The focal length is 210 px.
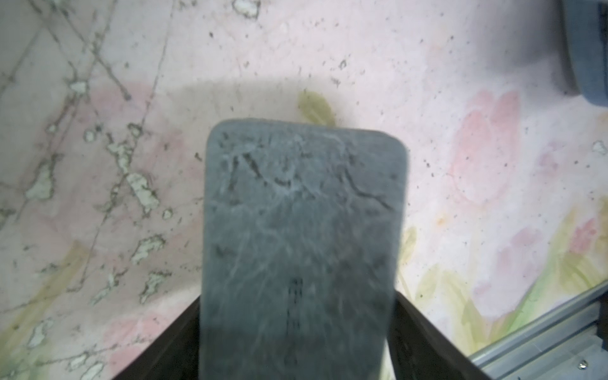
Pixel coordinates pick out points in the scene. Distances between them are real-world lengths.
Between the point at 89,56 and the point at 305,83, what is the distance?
8.3 centimetres

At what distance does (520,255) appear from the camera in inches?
6.42

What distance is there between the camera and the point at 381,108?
0.11m

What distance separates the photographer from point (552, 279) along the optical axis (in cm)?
18.0

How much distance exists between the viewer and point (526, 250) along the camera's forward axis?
0.16 meters

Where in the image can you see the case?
[300,230]

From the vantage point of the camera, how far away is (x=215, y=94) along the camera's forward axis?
0.300ft

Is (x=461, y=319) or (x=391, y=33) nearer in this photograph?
(x=391, y=33)

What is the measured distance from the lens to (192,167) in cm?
9.7

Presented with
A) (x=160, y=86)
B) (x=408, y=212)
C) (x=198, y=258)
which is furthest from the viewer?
(x=408, y=212)

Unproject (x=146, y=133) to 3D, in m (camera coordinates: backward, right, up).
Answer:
(-0.089, -0.065, 0.021)

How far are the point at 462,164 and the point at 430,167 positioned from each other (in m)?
0.02

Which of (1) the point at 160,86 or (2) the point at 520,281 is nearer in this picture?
(1) the point at 160,86

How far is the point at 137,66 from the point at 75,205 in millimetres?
61

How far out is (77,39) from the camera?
0.254 ft

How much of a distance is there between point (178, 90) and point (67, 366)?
14.1 centimetres

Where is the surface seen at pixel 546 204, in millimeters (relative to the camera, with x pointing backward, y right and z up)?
(-155, 180, -13)

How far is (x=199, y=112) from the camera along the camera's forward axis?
92mm
